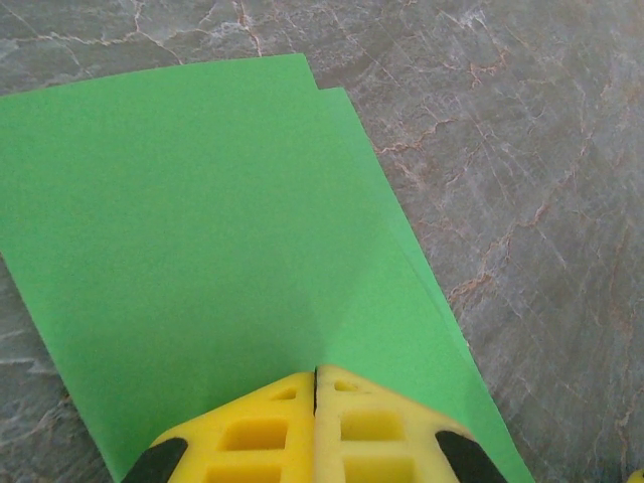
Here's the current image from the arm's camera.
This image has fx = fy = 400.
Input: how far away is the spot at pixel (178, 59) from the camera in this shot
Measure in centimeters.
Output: 10.5 cm
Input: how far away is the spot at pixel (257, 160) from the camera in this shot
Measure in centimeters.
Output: 10.8 cm
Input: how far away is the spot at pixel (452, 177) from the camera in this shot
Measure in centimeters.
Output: 15.0 cm
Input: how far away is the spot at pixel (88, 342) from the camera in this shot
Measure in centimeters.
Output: 7.8 cm
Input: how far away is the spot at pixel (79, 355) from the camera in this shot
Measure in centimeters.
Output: 7.7 cm
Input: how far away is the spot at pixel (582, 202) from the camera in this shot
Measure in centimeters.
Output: 19.7 cm
